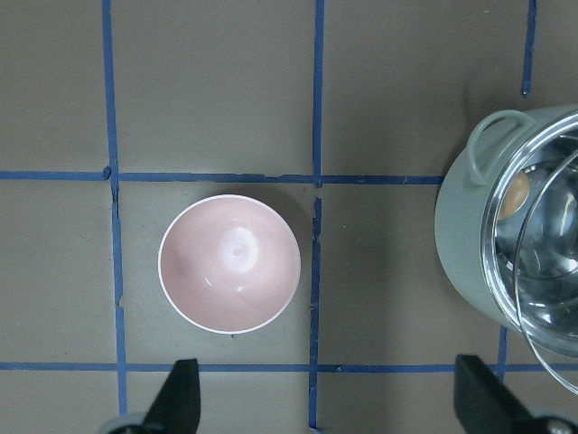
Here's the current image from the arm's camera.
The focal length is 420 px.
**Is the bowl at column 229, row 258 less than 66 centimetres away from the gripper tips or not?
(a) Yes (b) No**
a

